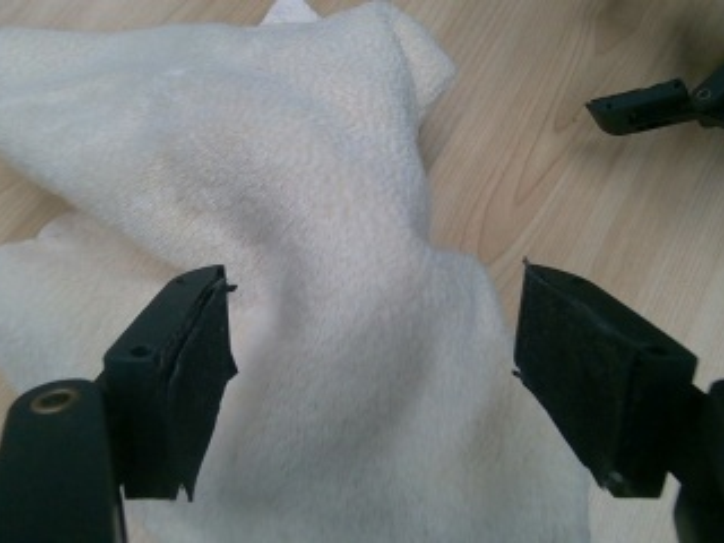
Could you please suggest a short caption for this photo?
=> Crumpled cloth between gripper jaws
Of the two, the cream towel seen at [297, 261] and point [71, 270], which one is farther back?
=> Probably point [71, 270].
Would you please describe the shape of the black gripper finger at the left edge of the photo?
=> It is a chunky, angular block joined to an arm with a rounded end.
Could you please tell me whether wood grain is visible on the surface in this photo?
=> Yes, the light brown surface has visible wood grain.
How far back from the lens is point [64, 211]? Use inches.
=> Point [64, 211] sits about 9.1 inches away.
